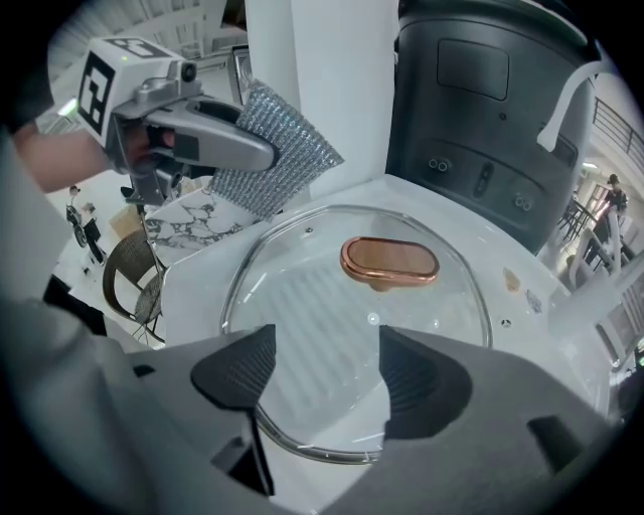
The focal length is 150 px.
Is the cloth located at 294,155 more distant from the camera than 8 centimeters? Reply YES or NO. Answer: YES
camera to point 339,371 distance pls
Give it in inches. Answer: About 5.3 inches
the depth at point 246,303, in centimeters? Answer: About 16.5 centimeters
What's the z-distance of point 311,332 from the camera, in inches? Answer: About 6.3 inches
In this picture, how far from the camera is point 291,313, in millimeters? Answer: About 171 millimeters
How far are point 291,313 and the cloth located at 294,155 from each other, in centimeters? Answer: About 16.5 centimeters
